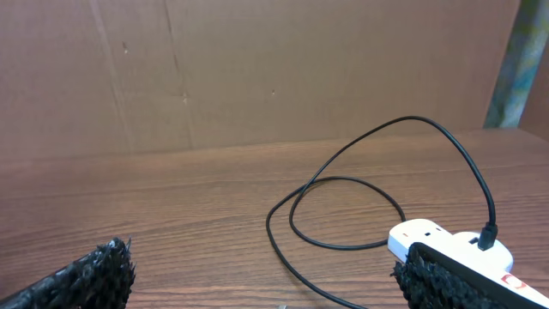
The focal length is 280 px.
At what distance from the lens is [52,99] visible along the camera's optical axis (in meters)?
0.599

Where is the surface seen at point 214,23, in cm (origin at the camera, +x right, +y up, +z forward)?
(-11.5, 25.7, 54.9)

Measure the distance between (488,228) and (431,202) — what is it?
0.183m

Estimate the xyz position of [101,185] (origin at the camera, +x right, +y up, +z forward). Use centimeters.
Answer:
(-32.5, -6.2, 52.8)

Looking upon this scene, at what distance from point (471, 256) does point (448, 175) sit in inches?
10.48

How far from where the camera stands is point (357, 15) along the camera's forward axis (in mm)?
548

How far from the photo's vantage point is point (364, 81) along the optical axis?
0.605 m

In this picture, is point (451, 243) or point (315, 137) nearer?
point (451, 243)

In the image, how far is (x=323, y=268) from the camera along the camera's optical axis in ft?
1.054

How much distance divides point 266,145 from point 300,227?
289mm

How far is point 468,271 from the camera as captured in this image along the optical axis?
2.76 inches

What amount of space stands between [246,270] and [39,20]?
24.21 inches

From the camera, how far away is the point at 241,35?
1.836 ft

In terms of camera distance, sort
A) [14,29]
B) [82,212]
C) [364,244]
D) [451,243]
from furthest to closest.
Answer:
[14,29] > [82,212] > [364,244] > [451,243]

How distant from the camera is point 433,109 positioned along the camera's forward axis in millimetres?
636

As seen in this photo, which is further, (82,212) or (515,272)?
(82,212)

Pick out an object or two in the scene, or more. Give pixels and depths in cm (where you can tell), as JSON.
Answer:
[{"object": "cable", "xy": [344, 178]}, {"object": "brown cardboard wall", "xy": [256, 69], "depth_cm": 58.9}]

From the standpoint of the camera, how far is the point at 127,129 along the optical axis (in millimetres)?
633
